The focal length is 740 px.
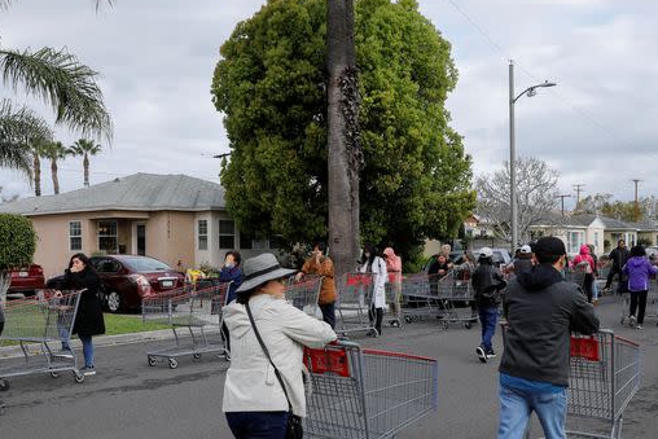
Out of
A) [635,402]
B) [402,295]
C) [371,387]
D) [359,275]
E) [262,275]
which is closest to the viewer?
[262,275]

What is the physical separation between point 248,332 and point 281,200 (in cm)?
2187

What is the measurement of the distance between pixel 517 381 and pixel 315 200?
72.2ft

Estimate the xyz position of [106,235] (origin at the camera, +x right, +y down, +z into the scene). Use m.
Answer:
(-9.45, 0.67, 31.47)

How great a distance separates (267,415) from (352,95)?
17.3 meters

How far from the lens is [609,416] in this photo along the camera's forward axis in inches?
220

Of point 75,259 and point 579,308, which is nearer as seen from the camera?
point 579,308

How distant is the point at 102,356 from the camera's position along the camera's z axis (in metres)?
12.4

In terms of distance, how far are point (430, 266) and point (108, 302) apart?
29.3ft

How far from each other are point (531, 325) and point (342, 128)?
16.0m

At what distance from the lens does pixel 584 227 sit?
6801 centimetres

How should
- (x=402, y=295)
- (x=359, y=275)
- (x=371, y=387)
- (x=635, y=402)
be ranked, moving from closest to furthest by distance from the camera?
(x=371, y=387) < (x=635, y=402) < (x=359, y=275) < (x=402, y=295)

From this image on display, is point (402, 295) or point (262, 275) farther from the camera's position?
point (402, 295)

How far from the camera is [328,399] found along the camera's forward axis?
4.88 m

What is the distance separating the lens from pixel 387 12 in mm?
26669

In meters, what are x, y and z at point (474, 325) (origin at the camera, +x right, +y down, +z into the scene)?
(3.26, 2.38, 16.50)

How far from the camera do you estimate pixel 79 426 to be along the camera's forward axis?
7434 mm

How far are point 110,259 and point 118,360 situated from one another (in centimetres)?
943

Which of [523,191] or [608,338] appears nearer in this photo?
[608,338]

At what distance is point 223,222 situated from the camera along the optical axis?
30.7m

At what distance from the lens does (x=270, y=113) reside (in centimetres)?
2588

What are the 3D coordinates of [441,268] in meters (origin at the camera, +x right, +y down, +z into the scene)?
(2.59, 1.14, 17.12)

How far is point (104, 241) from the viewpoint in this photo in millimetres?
31515
